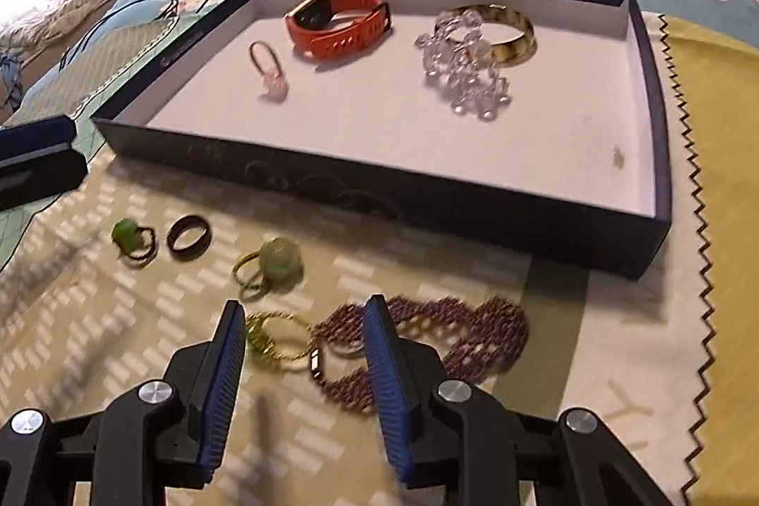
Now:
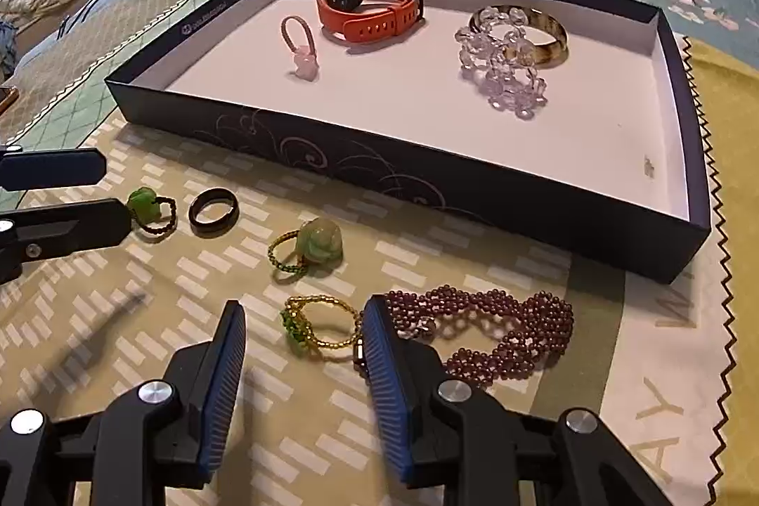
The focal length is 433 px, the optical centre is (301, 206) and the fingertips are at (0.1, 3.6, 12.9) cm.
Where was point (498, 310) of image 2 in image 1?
[450, 317]
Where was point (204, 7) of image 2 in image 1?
[182, 37]
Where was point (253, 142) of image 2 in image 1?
[221, 168]
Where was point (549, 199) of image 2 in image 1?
[506, 205]
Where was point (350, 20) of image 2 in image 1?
[316, 38]
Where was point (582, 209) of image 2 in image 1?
[539, 212]
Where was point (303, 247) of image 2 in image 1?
[265, 265]
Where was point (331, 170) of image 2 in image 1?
[293, 189]
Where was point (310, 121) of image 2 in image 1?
[267, 148]
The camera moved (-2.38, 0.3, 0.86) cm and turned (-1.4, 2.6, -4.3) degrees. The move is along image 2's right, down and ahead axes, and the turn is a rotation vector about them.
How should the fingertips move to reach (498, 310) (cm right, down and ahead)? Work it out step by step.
Same point in image 1: (450, 317)
Lens distortion: too large to triangulate
Estimated depth ≈ 12.8 cm
Right of the camera ≈ 6.4 cm
Down from the camera ≈ 3.4 cm
Offset = (right, down, depth) − fingertips = (6.4, 3.4, 12.8) − (0.1, 3.6, 12.9) = (6.3, -0.2, -0.1) cm
Would the fingertips close on that exact spot? no
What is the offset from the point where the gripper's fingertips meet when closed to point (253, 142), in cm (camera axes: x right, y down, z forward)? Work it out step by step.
Same point in image 1: (221, 168)
Lens distortion: small
With the camera's turn undone = (221, 168) rotated by (1.4, -2.6, 4.3) degrees = (204, 150)
Disparity in x = 204 − 253 = -49 px
Pixels from centre = 204 − 301 = -97 px
Depth = (focal length × move right − pixels from centre × move ahead) ÷ disparity = (433 × (-2.38) − (-97) × 0.86) ÷ (-49) = (-1030.54 − (-83.42)) ÷ (-49) = -947.12 ÷ (-49) = 19.3 cm
Right of the camera = (x − centre x) × depth ÷ focal length = (253 − 301) × 19.3 ÷ 433 = -2.1 cm
Down from the camera = (y − centre y) × depth ÷ focal length = (142 − 206) × 19.3 ÷ 433 = -2.9 cm
Offset = (right, down, depth) − fingertips = (-2.1, -2.9, 19.3) − (0.1, 3.6, 12.9) = (-2.2, -6.5, 6.4) cm
Would the fingertips close on that exact spot? no
